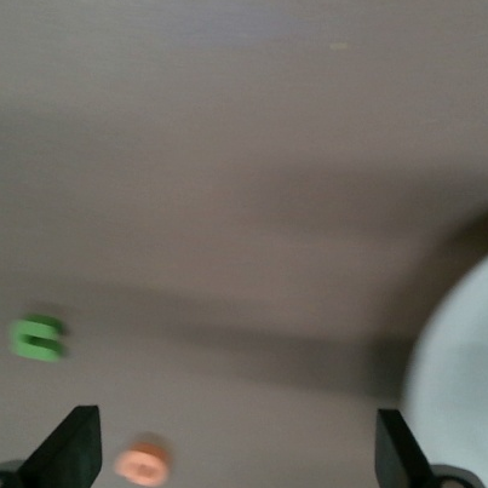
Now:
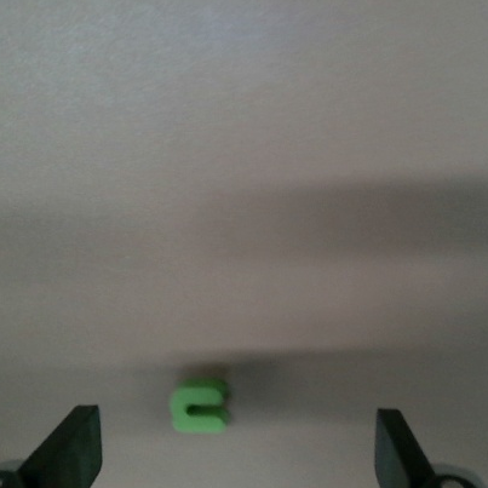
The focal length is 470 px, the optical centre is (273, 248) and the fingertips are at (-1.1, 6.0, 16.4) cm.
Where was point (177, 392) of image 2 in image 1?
[20, 324]
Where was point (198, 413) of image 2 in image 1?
[37, 344]
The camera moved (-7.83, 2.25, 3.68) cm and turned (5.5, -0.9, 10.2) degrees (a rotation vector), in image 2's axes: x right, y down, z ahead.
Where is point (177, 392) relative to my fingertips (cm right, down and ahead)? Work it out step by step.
Match in image 1: (20, 324)
Lens distortion: small
With the camera's turn undone = (20, 324) rotated by (-5.5, 0.9, -10.2) degrees = (45, 414)
Parallax in x = 45 - 177 = -132 px
Pixels from centre = 45 - 273 = -228 px
Depth = (focal length · move right - pixels from centre · move ahead) / parallax = (470 · (-7.83) - (-228) · 3.68) / (-132) = (-3680.1 - (-839.04)) / (-132) = -2841.06 / (-132) = 21.5 cm
Right of the camera = (x - centre x) · depth / focal length = (177 - 273) · 21.5 / 470 = -4.4 cm
Down from the camera = (y - centre y) · depth / focal length = (392 - 248) · 21.5 / 470 = 6.6 cm
Offset = (right, down, depth) - fingertips = (-4.4, 6.6, 21.5) - (-1.1, 6.0, 16.4) = (-3.3, 0.6, 5.1) cm
Between the fingers? no
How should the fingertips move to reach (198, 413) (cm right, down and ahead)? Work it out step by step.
Match in image 1: (37, 344)
Lens distortion: small
With the camera's turn undone = (37, 344) rotated by (-5.5, 0.9, -10.2) degrees = (65, 432)
Parallax in x = 65 - 198 = -133 px
Pixels from centre = 65 - 273 = -208 px
Depth = (focal length · move right - pixels from centre · move ahead) / parallax = (470 · (-7.83) - (-208) · 3.68) / (-133) = (-3680.1 - (-765.44)) / (-133) = -2914.66 / (-133) = 21.9 cm
Right of the camera = (x - centre x) · depth / focal length = (198 - 273) · 21.9 / 470 = -3.5 cm
Down from the camera = (y - centre y) · depth / focal length = (413 - 248) · 21.9 / 470 = 7.7 cm
Offset = (right, down, depth) - fingertips = (-3.5, 7.7, 21.9) - (-1.1, 6.0, 16.4) = (-2.4, 1.7, 5.5) cm
Between the fingers? no
